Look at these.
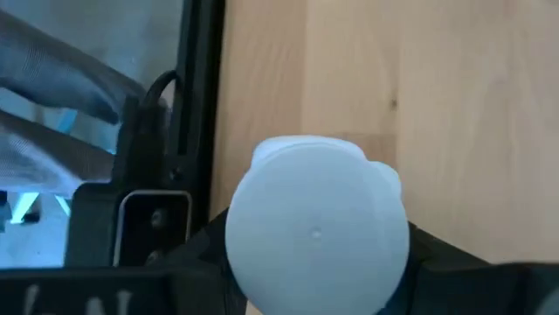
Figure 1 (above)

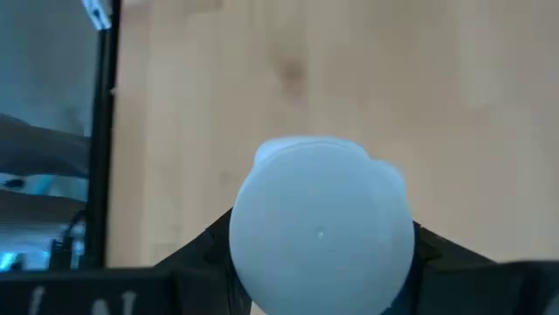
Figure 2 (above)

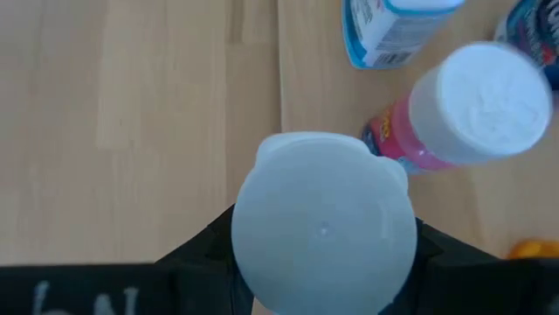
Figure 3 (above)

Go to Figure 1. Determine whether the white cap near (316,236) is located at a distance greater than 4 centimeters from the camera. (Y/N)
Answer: Y
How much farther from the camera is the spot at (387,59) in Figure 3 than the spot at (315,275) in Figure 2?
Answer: 9.3 centimeters
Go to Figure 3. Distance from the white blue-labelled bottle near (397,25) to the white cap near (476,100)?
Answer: 6.0 centimeters
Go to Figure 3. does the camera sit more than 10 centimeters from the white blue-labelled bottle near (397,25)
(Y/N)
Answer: Y
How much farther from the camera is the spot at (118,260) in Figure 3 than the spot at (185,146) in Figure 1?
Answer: 2.9 centimeters
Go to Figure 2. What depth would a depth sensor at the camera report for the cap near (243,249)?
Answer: 6.4 centimeters
